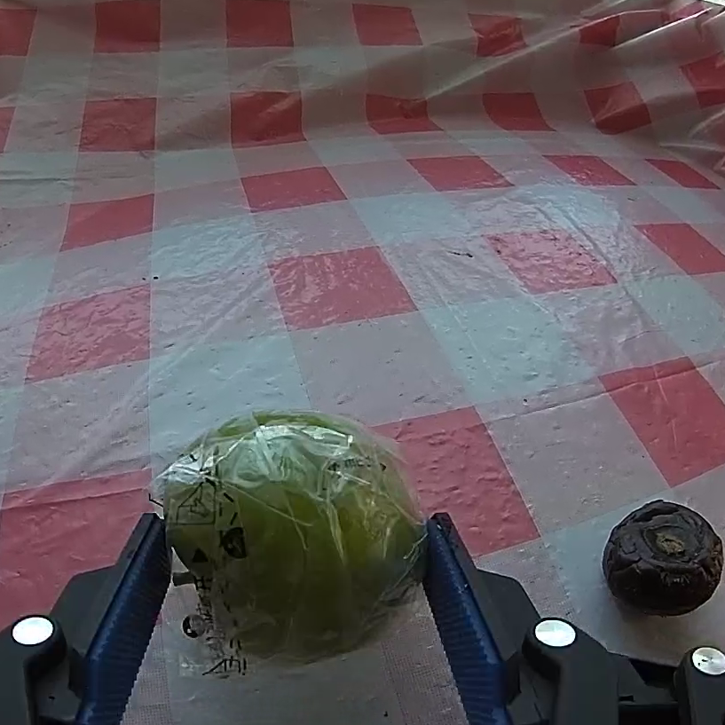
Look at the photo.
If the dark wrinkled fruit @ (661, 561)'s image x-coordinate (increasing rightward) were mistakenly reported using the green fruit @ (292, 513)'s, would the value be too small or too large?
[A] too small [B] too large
A
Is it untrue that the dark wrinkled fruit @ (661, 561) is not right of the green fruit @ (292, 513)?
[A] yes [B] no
A
